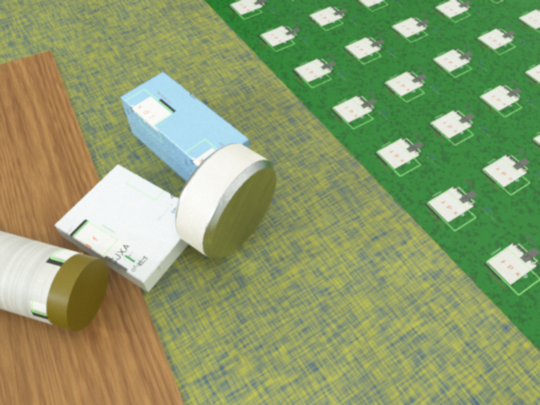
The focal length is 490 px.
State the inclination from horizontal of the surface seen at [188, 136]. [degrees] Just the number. 0
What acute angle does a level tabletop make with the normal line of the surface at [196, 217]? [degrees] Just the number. 35
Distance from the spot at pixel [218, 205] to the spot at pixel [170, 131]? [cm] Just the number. 10.9
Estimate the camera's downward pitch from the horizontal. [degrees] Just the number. 56
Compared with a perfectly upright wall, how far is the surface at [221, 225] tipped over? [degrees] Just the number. 0
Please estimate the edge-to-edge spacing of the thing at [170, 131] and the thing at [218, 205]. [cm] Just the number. 0.8
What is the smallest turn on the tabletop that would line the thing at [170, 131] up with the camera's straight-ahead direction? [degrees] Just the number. 45
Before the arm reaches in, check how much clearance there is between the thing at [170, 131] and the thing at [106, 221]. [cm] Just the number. 1.9
